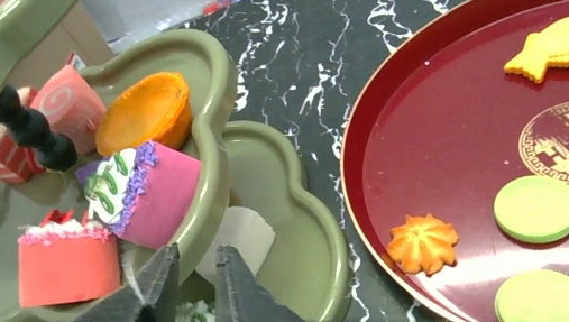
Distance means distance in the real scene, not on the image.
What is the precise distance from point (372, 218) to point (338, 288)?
6.2cm

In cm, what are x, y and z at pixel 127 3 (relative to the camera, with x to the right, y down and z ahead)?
(-21.5, -21.4, 66.0)

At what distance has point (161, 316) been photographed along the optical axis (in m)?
0.097

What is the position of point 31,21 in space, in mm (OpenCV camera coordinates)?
(-98, -54, 182)

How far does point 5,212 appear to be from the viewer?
1.068 feet

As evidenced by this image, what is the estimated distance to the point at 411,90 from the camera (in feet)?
1.379

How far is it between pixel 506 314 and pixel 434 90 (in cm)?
19.2

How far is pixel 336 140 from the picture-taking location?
42.4 centimetres

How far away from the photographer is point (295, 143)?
1.440ft

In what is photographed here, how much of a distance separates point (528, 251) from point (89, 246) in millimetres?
252

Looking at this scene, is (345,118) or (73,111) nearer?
(73,111)

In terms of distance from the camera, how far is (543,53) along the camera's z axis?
377 mm

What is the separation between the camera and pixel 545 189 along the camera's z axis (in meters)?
0.317

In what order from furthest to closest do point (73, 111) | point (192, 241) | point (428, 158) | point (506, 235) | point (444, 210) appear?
1. point (428, 158)
2. point (444, 210)
3. point (506, 235)
4. point (73, 111)
5. point (192, 241)

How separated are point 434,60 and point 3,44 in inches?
13.61

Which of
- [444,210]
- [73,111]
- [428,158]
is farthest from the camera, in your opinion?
[428,158]

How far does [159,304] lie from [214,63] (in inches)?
8.42

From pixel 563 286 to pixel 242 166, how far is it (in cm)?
25.3

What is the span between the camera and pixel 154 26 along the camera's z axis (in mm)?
680

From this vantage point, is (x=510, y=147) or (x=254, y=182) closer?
(x=510, y=147)

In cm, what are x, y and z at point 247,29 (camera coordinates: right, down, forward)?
(-4.5, -15.3, 58.3)

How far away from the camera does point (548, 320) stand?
0.270 metres
